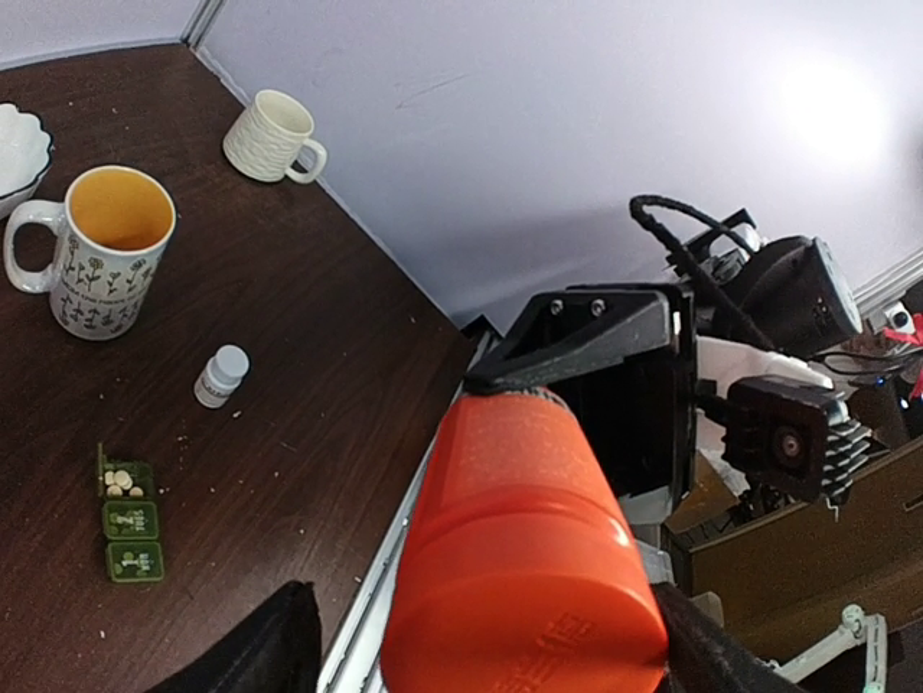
> If the camera may only move in a straight line, which of the small white bottle located at (225,368) or the big orange bottle located at (524,595) is the longer trip to bump?
[a] the big orange bottle
[b] the small white bottle
[b] the small white bottle
> Which edge should a side-to-side scan start from, left or right, if the big orange bottle located at (524,595) is meant to come ahead of the small white bottle located at (225,368)?
[a] right
[b] left
[a] right
> With two side-by-side cameras at this spot, which would have the bigger pixel offset between views: the big orange bottle located at (524,595) or the small white bottle located at (225,368)?
[a] the small white bottle
[b] the big orange bottle
[b] the big orange bottle
> To reach the big orange bottle located at (524,595) starting at the small white bottle located at (225,368), which would be the wrong way to move in the image, right or left?
[a] left
[b] right
[a] left
